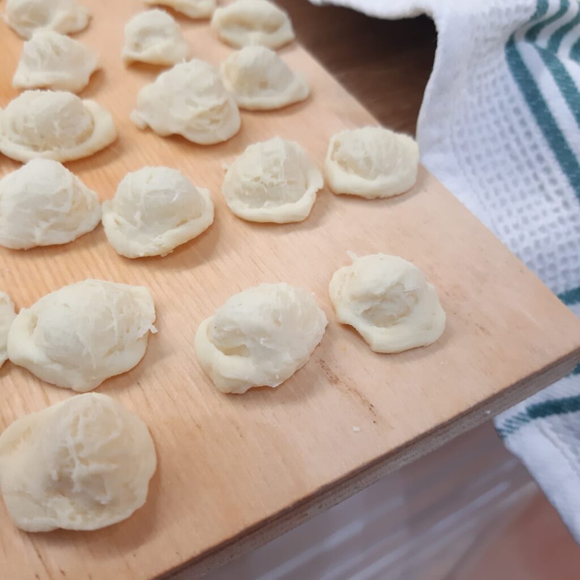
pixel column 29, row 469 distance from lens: 13.3 cm.
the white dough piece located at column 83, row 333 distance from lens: 14.3 cm.
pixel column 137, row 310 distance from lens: 15.2 cm.
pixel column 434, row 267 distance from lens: 16.4 cm.
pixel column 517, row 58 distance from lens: 17.9 cm.
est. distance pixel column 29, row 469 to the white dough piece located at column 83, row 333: 2.3 cm.
